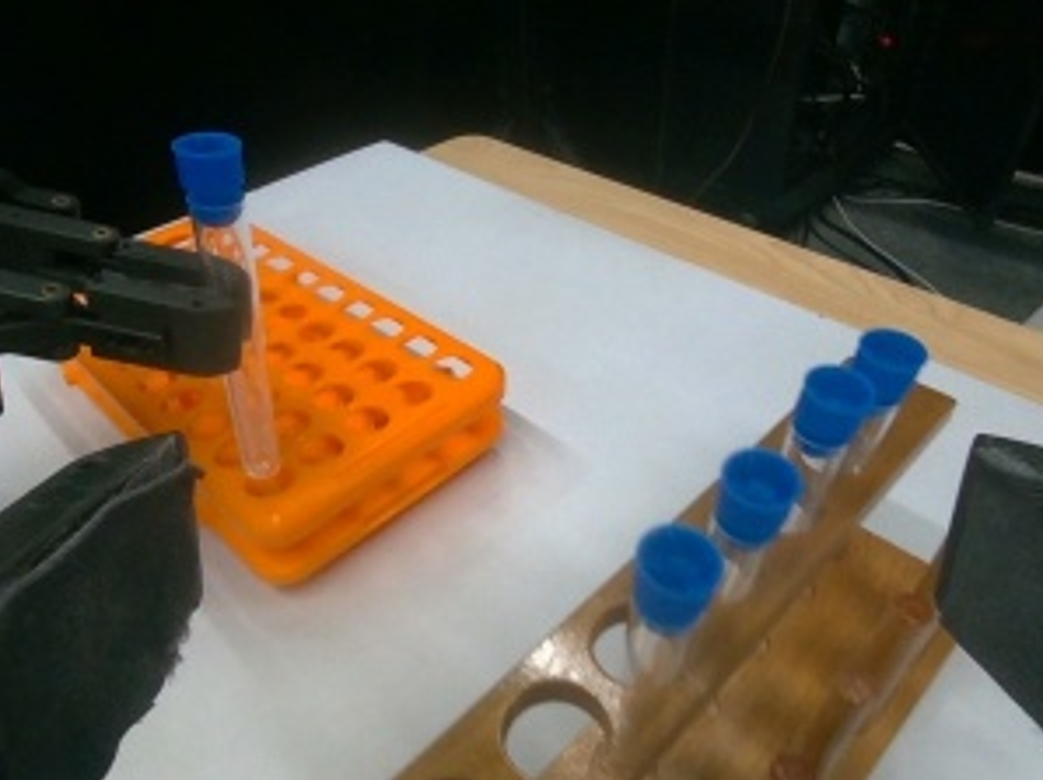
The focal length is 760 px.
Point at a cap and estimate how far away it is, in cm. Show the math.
Position in the image: (761, 484)
Edge pixels: (728, 537), (775, 455)
Apparent size = sqrt((775 - 728)^2 + (537 - 455)^2) = 95 px
Physical size ≈ 2.0 cm
Distance = focal length * physical size / apparent size = 760 * 2.0 / 95 = 16.0 cm
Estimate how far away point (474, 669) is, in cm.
26.7
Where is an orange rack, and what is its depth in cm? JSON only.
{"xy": [390, 393], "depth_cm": 31.0}
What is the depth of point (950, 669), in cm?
25.6
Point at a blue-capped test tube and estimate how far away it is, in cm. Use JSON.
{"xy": [208, 148], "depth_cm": 19.3}
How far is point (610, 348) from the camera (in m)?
0.406
